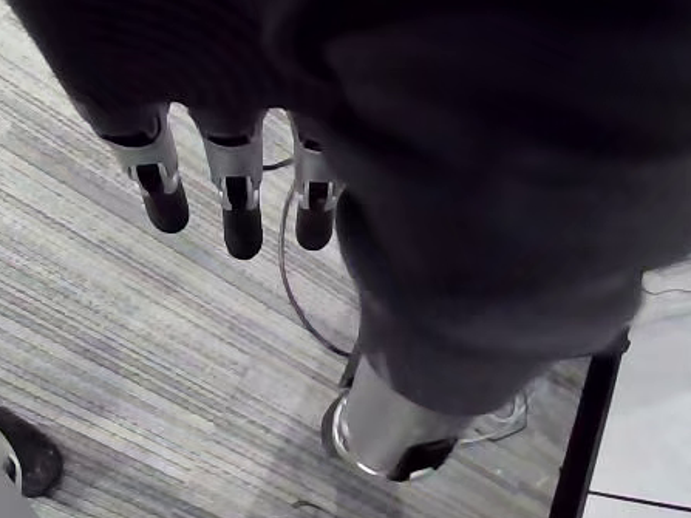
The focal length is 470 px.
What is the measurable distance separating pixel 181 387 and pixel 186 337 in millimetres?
62

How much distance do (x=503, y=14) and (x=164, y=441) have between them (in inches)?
22.71

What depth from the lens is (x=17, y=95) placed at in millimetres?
555

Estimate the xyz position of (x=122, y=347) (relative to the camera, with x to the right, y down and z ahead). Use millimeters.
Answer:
(-272, 107, 524)

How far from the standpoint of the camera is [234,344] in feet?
1.919

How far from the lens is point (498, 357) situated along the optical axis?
7.2 centimetres

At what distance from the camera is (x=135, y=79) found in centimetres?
6.5

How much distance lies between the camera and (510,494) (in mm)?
715

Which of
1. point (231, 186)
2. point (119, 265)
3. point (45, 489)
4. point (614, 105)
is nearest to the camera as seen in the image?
point (614, 105)

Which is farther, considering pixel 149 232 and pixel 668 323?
pixel 668 323

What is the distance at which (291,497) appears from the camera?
0.560 m

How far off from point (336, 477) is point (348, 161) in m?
0.619

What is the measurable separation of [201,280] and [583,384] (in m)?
0.685

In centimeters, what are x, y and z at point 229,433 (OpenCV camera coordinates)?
(-14.9, 22.1, 54.8)

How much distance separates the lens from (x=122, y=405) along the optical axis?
50.5 centimetres

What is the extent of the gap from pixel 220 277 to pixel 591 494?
0.646 metres

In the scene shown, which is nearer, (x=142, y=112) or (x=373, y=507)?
(x=142, y=112)

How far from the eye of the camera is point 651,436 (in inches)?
27.49

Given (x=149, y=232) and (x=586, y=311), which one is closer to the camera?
(x=586, y=311)

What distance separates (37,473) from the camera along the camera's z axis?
0.435 metres

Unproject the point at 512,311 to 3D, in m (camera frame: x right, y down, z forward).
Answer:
(0.021, 0.007, 0.063)

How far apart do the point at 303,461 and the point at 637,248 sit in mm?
598

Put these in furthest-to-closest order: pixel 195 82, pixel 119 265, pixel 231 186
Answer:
pixel 119 265 > pixel 231 186 > pixel 195 82
